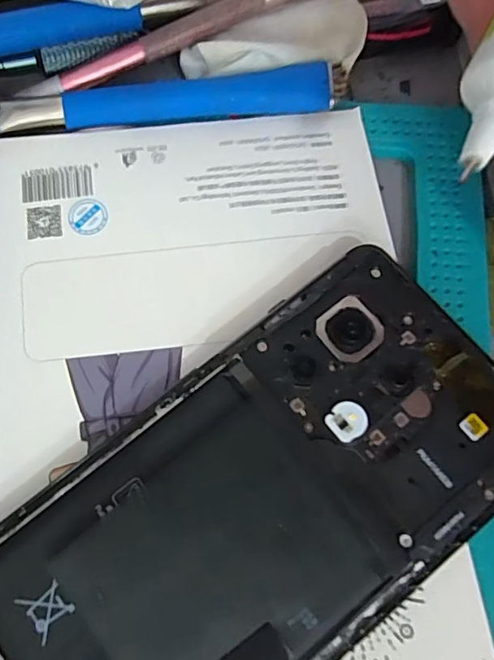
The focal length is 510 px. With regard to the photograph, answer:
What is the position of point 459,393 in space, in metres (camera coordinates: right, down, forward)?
(0.053, 0.017, 0.142)

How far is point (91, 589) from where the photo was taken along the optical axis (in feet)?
0.37

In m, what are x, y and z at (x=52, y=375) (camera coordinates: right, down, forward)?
(-0.055, 0.013, 0.136)

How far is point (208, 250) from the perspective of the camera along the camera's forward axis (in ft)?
0.50

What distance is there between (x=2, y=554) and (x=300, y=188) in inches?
5.17

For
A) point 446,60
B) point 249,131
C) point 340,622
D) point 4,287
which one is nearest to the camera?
point 340,622

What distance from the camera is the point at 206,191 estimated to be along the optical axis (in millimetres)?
158

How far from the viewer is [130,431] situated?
12.7cm

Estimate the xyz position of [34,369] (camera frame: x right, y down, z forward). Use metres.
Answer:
(-0.060, 0.011, 0.135)

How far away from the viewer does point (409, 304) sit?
0.15 m

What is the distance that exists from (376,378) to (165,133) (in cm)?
9.9

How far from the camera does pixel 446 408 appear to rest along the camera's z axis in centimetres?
14.0

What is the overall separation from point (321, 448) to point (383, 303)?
0.144 ft

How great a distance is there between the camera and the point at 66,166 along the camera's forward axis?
15.4cm

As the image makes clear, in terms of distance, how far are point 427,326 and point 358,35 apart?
98 mm

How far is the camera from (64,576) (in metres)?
0.11

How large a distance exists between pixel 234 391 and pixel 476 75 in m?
0.09

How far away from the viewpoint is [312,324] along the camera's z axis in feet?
0.47

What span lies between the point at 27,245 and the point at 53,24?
7.0cm

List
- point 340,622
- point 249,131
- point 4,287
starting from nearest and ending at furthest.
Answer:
point 340,622, point 4,287, point 249,131

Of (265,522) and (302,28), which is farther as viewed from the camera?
(302,28)

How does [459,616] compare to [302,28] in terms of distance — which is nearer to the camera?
[459,616]

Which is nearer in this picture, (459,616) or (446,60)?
(459,616)
